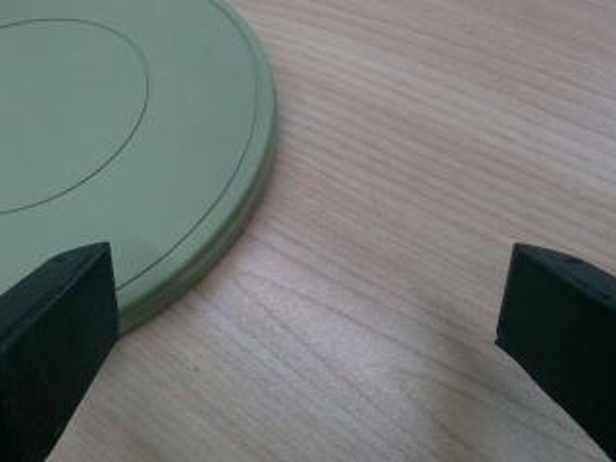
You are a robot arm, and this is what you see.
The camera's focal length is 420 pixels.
In this photo, does the disc at pixel (56,145) lie less than 19 centimetres from the point the shot was taken from? Reply YES or NO.

YES

How far does the camera sit from the point at (486,428), in centimetres?

10.3

How far off is the point at (122,126) from whoever took this picture, in centimetres?

12.4

Compute the depth of the point at (156,289) in camera coordinates. [centimetres]

10.5

Which one is deeper in the image, the point at (12,235) or the point at (151,153)?

point at (151,153)

Camera-to-point at (335,145) range, in centimetres?

14.1

So how far away from us is the point at (199,97) in this picture, in centimetres?

13.4

